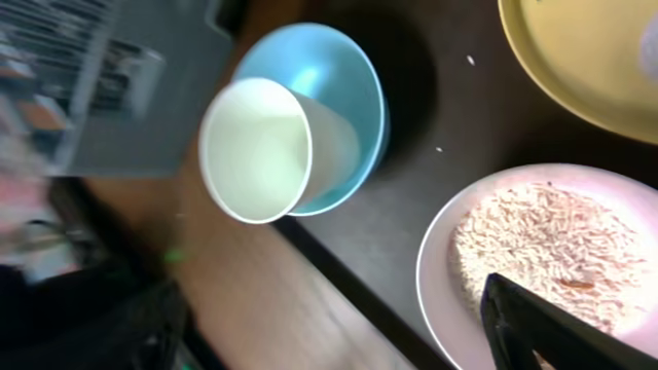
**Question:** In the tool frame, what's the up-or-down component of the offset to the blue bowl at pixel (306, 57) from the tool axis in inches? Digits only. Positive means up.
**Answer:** +2.2

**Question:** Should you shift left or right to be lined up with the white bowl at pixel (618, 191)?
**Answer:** right

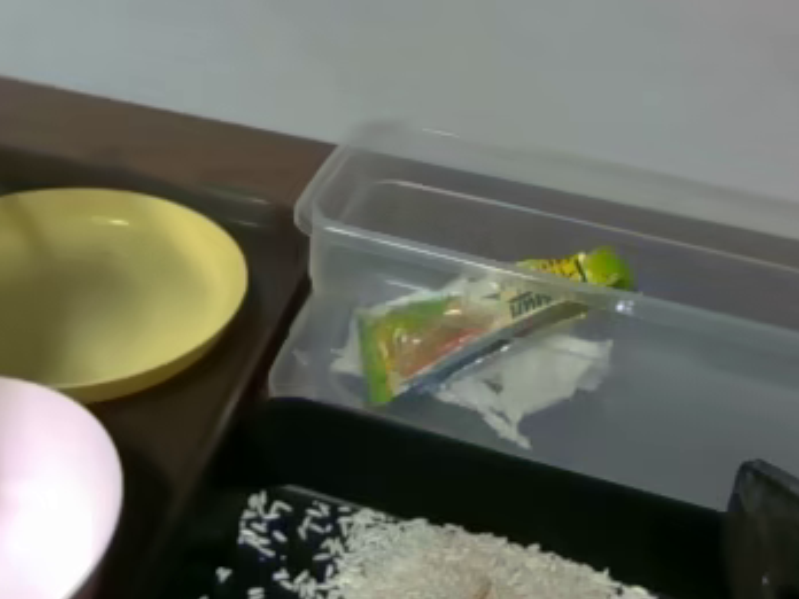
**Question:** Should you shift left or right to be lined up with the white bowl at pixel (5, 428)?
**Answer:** left

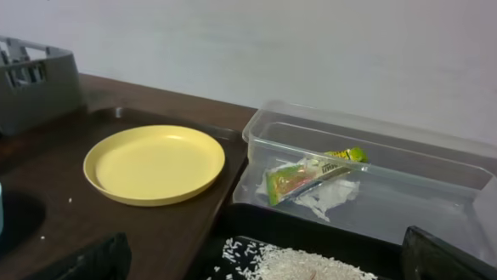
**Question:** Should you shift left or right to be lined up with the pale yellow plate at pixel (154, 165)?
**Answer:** left

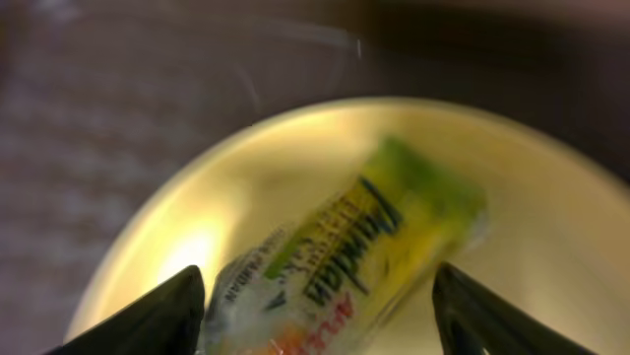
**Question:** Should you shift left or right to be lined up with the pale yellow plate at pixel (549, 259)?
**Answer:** right

